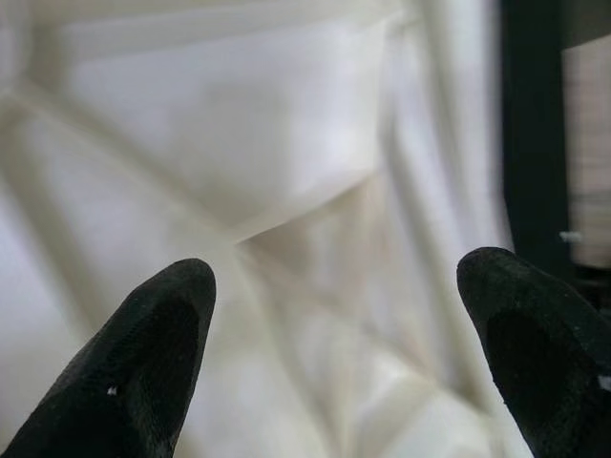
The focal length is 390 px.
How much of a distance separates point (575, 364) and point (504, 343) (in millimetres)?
20

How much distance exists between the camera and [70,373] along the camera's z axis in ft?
0.20

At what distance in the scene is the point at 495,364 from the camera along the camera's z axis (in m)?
0.08

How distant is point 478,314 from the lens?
91 millimetres

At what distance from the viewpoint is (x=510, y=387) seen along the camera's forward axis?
0.260 feet

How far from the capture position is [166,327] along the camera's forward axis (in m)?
0.07

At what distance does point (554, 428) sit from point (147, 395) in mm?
70

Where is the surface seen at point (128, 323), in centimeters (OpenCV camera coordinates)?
(-3.2, 1.8, 6.7)

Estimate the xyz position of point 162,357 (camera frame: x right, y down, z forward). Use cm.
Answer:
(-2.7, 2.4, 7.0)

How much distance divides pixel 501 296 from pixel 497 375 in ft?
0.06

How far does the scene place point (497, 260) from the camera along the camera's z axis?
8.9cm

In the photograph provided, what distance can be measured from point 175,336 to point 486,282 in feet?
0.23

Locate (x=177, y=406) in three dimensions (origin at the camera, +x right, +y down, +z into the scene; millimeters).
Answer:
(-26, 36, 76)

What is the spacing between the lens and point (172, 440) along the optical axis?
74 mm

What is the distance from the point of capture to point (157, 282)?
80 millimetres

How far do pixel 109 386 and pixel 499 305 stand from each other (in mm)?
75

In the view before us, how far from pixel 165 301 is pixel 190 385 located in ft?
0.07

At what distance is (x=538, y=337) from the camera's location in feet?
0.23
